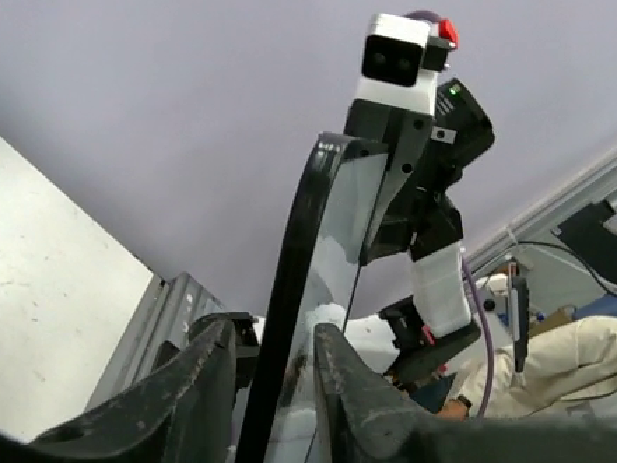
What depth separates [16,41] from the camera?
753 millimetres

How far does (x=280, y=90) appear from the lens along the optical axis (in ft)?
2.620

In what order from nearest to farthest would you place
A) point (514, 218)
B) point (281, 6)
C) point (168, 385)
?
1. point (168, 385)
2. point (281, 6)
3. point (514, 218)

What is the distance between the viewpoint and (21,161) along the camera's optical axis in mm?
751

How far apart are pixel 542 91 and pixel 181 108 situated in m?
0.520

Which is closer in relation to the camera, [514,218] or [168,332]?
[168,332]

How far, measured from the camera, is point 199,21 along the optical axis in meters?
0.760

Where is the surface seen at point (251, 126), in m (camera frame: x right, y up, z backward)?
(-0.084, 0.153, -0.816)

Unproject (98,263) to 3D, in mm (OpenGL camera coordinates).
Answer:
(-287, -44, -741)

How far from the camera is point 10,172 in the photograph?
715mm

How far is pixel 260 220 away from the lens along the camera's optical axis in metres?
0.874

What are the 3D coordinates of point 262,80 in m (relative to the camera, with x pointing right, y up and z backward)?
(-0.066, 0.213, -0.792)

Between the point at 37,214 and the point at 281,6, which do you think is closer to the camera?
the point at 37,214

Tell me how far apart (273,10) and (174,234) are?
0.363 meters

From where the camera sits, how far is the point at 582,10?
2.539 feet

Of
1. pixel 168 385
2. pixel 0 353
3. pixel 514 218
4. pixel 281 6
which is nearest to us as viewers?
pixel 168 385

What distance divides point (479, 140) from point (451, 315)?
263mm

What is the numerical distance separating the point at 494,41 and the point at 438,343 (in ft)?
1.392

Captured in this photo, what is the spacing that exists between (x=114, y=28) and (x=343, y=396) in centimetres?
78.1

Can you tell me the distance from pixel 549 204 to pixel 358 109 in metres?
0.573

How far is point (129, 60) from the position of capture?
773 millimetres

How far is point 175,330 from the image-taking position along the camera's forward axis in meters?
0.781

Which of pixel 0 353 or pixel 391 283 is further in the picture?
pixel 391 283
